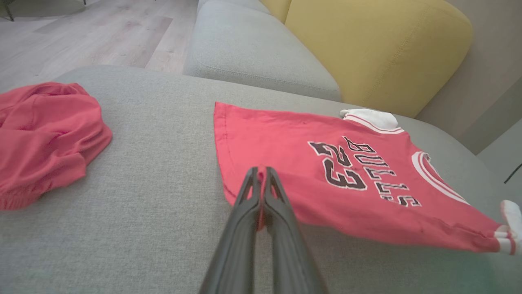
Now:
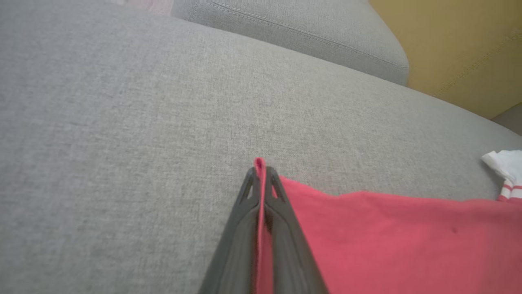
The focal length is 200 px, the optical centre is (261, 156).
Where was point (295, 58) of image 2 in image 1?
[248, 87]
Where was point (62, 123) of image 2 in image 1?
[160, 107]
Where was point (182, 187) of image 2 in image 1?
[200, 122]
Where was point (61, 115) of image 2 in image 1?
[159, 105]
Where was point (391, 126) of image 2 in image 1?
[292, 110]
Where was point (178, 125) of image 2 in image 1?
[197, 108]
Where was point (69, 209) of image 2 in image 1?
[168, 124]
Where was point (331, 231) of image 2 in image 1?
[251, 134]
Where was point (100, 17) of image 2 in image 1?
[161, 77]
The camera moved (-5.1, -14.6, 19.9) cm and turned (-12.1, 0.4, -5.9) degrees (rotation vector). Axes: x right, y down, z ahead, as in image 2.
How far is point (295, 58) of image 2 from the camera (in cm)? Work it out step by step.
Same point in image 1: (248, 87)
Lens distortion: small
Corrected for the turn = (248, 87) rotated by (12.1, -0.4, 5.9) degrees = (255, 34)
Parallax in x = 255 - 295 = -40 px
Pixels from centre = 255 - 261 = -6 px
Depth = (focal length * move right - pixels from centre * move ahead) / parallax = (200 * (-5.1) - (-6) * 19.9) / (-40) = (-1020 - (-119.4)) / (-40) = -900.6 / (-40) = 22.5 cm
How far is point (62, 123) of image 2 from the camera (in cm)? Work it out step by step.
Same point in image 1: (160, 107)
Lens distortion: too large to triangulate
Depth by eye ~ 10.0 cm
